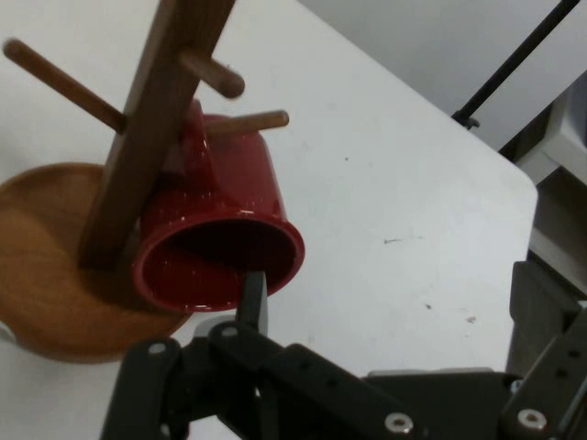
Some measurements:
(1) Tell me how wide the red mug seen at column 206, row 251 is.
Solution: I'd say 9.5cm.
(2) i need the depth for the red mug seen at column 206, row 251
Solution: The camera is 36.4cm from the red mug seen at column 206, row 251.
